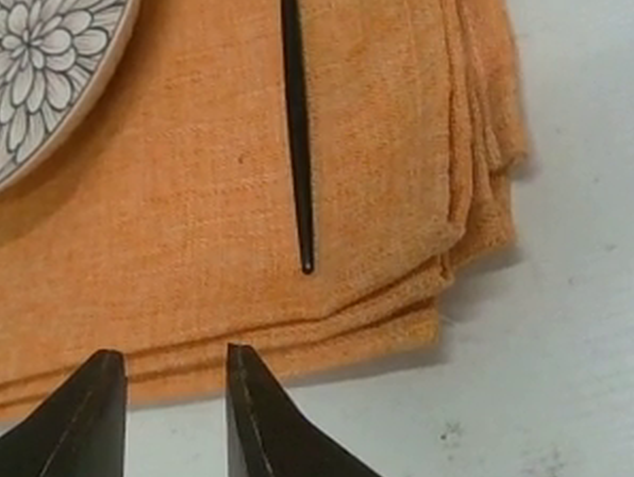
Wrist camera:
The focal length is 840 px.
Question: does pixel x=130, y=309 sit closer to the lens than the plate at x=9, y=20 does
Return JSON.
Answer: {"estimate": true}

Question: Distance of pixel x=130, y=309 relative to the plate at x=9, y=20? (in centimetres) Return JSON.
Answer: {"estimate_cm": 21}

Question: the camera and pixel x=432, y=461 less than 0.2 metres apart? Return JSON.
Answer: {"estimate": false}

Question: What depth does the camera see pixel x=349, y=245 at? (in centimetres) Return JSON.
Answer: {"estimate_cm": 28}

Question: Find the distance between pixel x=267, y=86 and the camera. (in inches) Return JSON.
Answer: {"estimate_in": 13}

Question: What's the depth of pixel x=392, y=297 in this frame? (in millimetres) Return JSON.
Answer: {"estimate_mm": 266}

